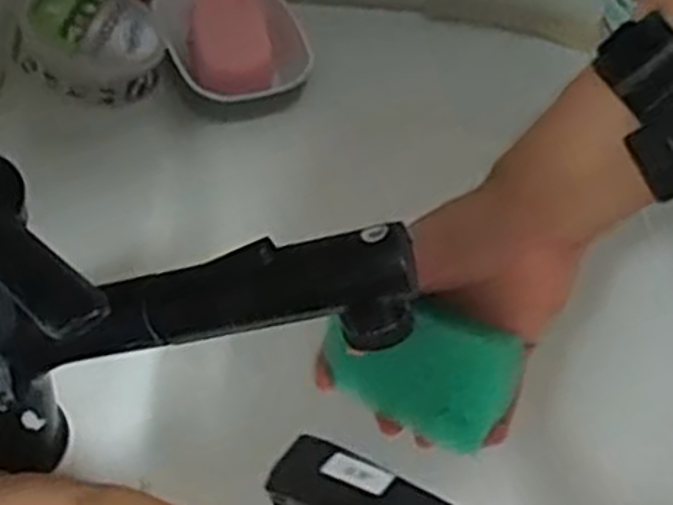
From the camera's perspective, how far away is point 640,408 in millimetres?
553

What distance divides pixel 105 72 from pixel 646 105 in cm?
32.3

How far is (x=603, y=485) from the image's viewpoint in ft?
1.806

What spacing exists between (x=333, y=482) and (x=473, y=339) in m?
0.136

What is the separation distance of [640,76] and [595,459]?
231 millimetres

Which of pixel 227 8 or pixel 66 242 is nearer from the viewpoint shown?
pixel 66 242

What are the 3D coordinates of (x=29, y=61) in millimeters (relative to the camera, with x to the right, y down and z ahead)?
(-190, -118, 573)

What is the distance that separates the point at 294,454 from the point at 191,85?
1.093 feet

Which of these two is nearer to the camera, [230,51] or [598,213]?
[598,213]

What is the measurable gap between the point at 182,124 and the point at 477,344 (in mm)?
269

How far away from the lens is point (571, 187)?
452mm

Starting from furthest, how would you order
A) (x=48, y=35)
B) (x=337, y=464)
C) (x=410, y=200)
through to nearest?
(x=410, y=200) > (x=48, y=35) > (x=337, y=464)

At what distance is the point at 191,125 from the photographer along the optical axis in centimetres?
61.8

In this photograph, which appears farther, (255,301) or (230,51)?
(230,51)

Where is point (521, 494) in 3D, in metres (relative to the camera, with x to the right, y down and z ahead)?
(0.108, 0.143, 0.570)

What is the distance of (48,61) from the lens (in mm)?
573

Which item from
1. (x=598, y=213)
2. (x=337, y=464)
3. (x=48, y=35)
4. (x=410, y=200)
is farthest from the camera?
(x=410, y=200)

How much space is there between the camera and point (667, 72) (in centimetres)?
43.4

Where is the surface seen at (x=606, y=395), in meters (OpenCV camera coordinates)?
(0.156, 0.083, 0.565)

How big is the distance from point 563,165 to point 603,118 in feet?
0.090

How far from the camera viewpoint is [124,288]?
0.375 m

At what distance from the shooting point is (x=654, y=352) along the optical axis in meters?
0.556

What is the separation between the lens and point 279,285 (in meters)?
0.356
